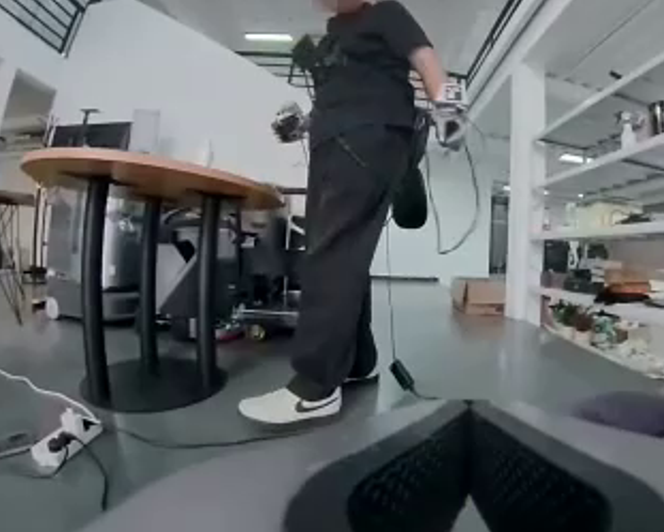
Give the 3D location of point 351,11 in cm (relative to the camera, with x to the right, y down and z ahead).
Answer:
(-0.1, -97.1, 107.1)

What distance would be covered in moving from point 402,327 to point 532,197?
4.795ft

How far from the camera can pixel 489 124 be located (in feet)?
11.852

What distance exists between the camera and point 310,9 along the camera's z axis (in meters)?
5.950

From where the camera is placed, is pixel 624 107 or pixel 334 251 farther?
pixel 624 107

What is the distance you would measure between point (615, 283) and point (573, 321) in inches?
24.72

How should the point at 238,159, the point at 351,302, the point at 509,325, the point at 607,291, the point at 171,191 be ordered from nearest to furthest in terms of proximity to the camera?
1. the point at 351,302
2. the point at 171,191
3. the point at 607,291
4. the point at 509,325
5. the point at 238,159

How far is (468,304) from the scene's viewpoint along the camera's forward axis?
2583 millimetres

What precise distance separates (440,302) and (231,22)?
7.705 metres

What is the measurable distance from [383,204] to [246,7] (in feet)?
25.189

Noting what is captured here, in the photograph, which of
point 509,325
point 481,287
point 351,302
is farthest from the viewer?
point 481,287

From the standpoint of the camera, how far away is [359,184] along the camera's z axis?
0.985 meters

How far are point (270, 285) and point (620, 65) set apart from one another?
3.780m

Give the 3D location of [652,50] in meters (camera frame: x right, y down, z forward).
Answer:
(2.580, -1.944, 1.475)

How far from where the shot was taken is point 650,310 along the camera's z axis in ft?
3.294

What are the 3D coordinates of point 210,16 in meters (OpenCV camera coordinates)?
(-3.212, -5.431, 6.528)

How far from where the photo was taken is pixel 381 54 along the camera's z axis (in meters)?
1.006

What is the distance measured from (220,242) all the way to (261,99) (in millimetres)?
2219

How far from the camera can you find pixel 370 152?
986 mm

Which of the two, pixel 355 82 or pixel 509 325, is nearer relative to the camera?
pixel 355 82

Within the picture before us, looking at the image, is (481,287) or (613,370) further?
(481,287)

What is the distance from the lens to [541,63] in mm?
2101

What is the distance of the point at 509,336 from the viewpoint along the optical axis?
1883 millimetres
